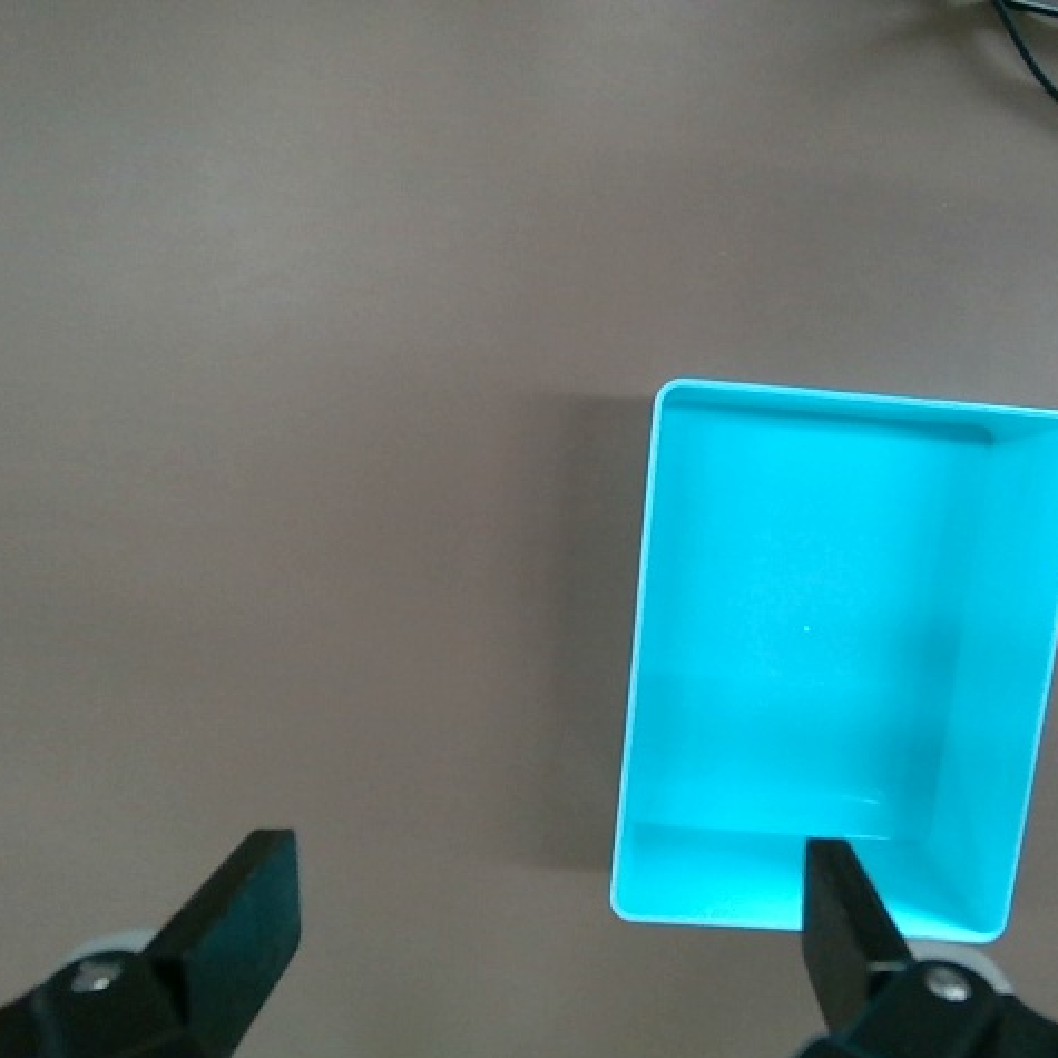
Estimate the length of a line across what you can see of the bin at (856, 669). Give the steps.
Actual size: about 25.7 cm
Edges: (634, 647), (1049, 684)
Size in the image = sqrt((1049 - 634)^2 + (684 - 647)^2) = 417 px
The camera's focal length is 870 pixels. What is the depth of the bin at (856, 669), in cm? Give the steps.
Distance from the camera = focal length * actual size / size in the image = 870 * 25.7 / 417 = 53.6 cm
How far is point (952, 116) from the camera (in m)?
0.537
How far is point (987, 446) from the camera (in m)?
0.569
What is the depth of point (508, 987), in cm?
63.2
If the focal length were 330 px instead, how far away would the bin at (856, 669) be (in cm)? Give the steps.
Distance from the camera = focal length * actual size / size in the image = 330 * 25.7 / 417 = 20.3 cm
